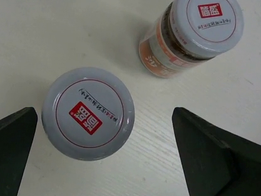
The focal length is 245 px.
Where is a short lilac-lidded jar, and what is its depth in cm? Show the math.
Position in the image: (88, 113)
Endpoints: (42, 113), (134, 113)
Apparent size = 134 − 42 = 92 px
True size ≈ 6.0 cm
Distance from the camera = focal length × true size / apparent size = 245 × 6.0 / 92 = 16.0 cm
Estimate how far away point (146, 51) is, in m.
0.252
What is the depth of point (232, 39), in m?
0.193
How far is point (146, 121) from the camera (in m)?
0.265
